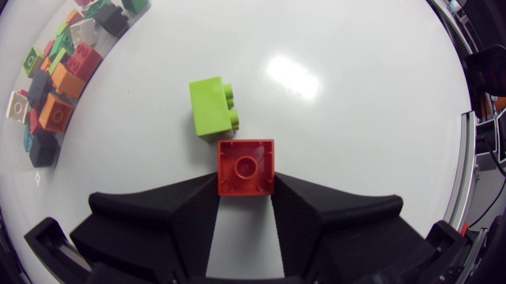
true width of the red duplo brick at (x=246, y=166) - 0.031 m
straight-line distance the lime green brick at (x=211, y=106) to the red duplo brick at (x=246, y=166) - 0.039 m
